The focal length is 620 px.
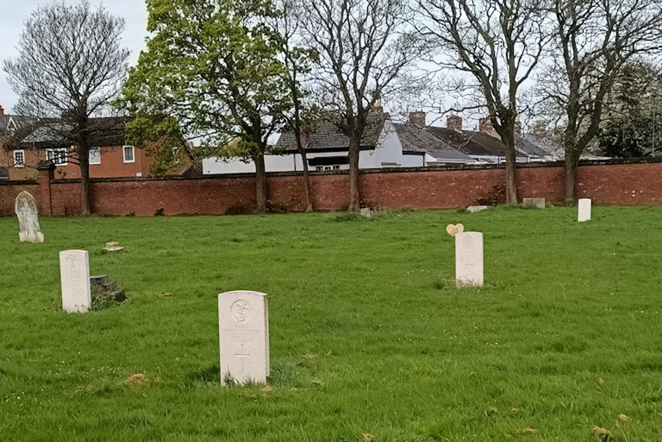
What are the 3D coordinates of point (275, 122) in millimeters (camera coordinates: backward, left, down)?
(-32656, 2930, -5194)

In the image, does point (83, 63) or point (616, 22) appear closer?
point (616, 22)

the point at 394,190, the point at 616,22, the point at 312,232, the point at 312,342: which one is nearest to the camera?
the point at 312,342

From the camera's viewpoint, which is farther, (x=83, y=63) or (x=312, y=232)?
(x=83, y=63)

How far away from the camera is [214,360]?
6.19 meters

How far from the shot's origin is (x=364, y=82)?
31672mm

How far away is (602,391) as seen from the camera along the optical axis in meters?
4.82

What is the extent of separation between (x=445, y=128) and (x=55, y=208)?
117 ft

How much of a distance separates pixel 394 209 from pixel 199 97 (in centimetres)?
1119

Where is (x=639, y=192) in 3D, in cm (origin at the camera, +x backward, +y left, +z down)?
(-2889, -1445, -134)

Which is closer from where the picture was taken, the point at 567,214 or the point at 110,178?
the point at 567,214

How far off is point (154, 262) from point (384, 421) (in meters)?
9.90

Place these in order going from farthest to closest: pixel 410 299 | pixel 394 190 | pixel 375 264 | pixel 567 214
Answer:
pixel 394 190, pixel 567 214, pixel 375 264, pixel 410 299

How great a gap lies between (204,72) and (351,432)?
28.4m

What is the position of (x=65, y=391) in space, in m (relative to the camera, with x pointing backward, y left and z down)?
(-5.34, 2.30, 1.48)

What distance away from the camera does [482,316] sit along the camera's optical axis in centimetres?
786

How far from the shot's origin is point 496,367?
5.58 m

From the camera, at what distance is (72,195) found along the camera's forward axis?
1467 inches

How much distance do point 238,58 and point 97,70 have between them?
911 cm

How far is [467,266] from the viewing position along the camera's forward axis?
31.7 feet

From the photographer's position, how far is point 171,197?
118 feet

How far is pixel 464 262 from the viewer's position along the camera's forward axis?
9.68 metres

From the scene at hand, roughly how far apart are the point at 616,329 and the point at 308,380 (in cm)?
363
